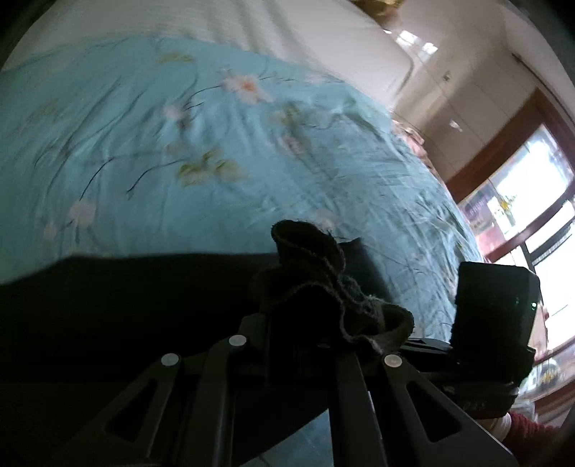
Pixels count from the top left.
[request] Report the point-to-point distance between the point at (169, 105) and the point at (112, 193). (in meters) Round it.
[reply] Around 0.16 meters.
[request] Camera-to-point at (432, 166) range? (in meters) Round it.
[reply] Around 1.42 meters.
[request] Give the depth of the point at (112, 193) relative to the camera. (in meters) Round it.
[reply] Around 0.15 meters.
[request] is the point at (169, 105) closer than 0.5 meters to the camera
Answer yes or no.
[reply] Yes.
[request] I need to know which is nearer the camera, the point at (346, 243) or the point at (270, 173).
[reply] The point at (346, 243).
